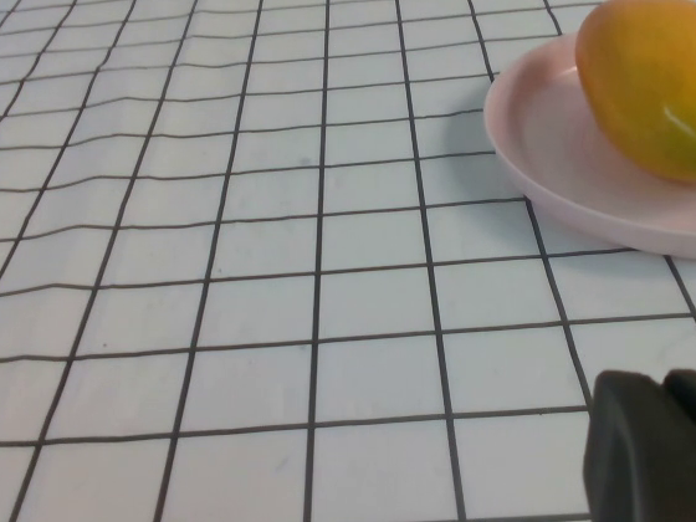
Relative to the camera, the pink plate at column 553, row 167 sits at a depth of 352 millimeters.
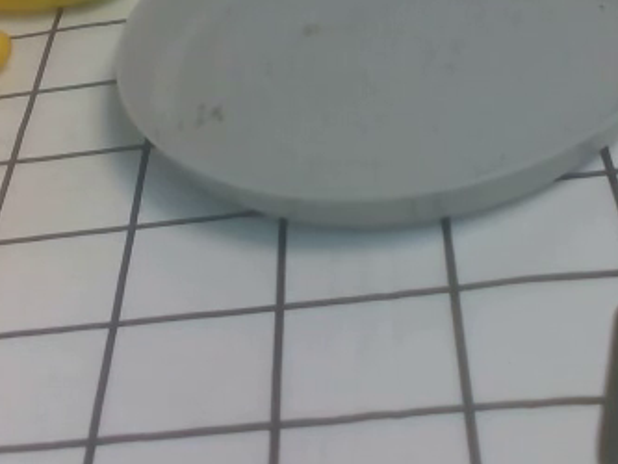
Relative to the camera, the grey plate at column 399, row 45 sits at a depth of 389 millimeters.
